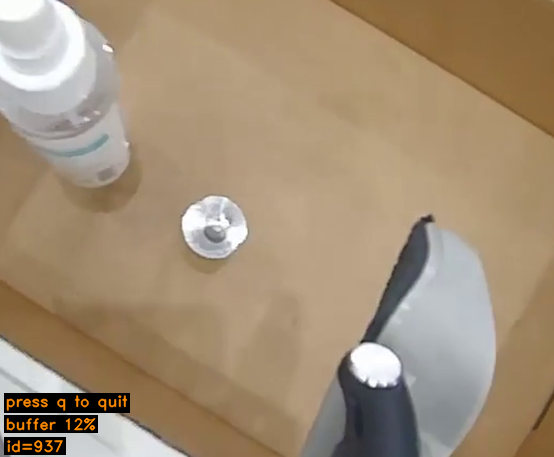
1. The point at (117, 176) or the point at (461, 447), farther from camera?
the point at (461, 447)
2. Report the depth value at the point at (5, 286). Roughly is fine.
21cm
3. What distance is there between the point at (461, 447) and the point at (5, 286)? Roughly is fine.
23cm
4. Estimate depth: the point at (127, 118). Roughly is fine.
24cm
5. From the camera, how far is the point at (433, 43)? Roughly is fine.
26cm
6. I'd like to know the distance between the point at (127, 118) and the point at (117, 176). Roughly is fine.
3cm
